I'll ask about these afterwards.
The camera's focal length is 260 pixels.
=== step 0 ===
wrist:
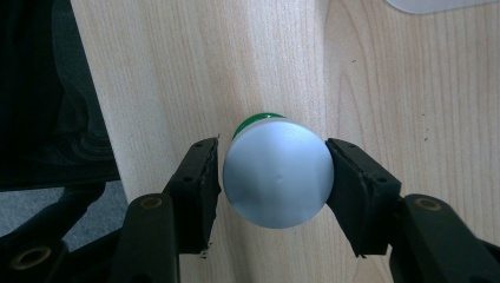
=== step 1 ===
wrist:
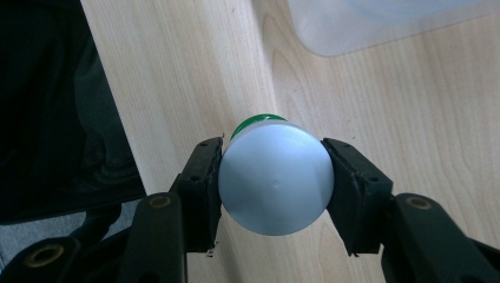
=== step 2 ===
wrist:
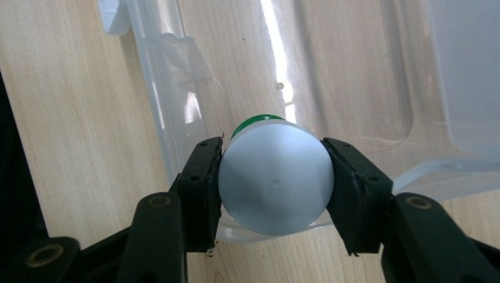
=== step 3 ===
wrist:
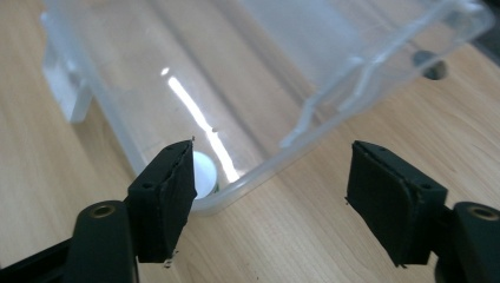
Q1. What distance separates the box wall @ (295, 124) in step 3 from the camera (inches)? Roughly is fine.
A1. 11 in

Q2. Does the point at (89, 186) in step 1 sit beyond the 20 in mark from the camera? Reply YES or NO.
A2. NO

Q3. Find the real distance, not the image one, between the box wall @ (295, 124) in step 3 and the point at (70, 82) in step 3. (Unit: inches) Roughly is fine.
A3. 8 in

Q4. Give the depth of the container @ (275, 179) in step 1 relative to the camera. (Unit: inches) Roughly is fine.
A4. 3 in

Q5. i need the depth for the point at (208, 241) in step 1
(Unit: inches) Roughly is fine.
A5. 3 in

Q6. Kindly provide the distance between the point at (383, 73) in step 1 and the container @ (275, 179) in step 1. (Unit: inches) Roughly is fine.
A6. 7 in

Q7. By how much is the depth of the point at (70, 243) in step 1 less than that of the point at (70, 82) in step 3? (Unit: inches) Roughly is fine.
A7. 5 in

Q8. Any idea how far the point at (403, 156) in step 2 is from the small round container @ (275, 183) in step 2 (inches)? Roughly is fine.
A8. 7 in

